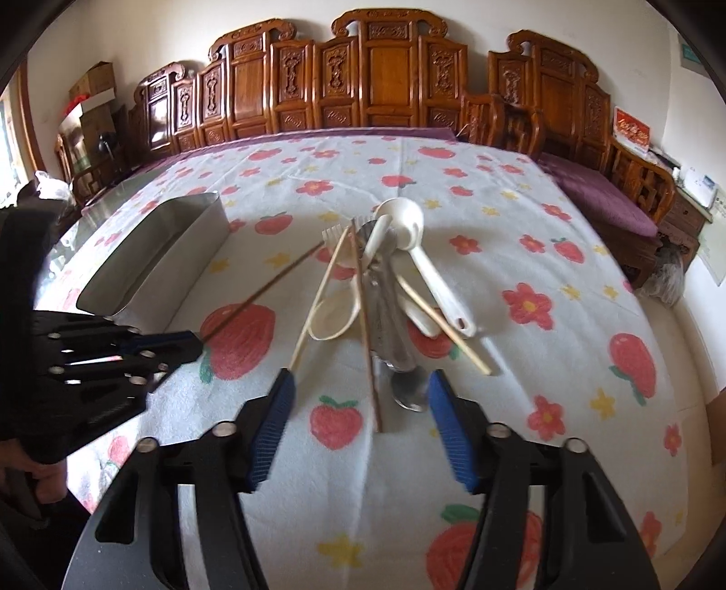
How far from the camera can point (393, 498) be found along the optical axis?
0.136m

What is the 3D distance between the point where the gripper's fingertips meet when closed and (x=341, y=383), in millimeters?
63

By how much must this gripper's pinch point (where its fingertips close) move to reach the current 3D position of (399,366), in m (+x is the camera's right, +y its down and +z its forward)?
(0.025, 0.003, 0.053)

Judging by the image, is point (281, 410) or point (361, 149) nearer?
point (281, 410)

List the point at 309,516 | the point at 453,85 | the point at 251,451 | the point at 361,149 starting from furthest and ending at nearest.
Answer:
1. the point at 453,85
2. the point at 361,149
3. the point at 309,516
4. the point at 251,451

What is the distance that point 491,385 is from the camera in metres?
0.180

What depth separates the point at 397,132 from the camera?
98.4 cm

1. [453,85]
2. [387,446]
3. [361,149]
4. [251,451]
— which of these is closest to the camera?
[251,451]

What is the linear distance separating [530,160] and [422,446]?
680mm

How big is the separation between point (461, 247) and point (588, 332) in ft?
0.535

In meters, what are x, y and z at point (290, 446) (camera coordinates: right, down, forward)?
(-0.045, 0.090, 0.159)

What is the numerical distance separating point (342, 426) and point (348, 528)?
0.220 ft

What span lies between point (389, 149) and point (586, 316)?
47.7 cm

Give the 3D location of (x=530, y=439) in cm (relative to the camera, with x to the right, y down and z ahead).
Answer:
(11.5, 9.0, 14.9)

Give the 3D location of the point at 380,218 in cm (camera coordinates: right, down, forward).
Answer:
(2.0, -8.9, 27.3)

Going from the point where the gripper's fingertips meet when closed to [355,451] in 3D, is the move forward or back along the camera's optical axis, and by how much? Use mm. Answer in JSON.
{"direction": "forward", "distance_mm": 27}

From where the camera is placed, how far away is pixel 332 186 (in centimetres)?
39.2

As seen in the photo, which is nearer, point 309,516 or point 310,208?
point 309,516

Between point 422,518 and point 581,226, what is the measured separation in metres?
0.444

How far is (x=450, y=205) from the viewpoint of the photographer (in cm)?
34.7

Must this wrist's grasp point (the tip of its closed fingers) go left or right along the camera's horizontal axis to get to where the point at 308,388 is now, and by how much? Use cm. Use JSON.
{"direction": "left", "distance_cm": 3.8}

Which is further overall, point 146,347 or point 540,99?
point 540,99

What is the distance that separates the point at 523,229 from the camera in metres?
0.310

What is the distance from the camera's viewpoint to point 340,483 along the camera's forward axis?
14.3 cm

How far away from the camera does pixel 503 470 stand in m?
0.057

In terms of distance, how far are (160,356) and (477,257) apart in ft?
0.958

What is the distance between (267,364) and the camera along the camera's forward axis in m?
0.200
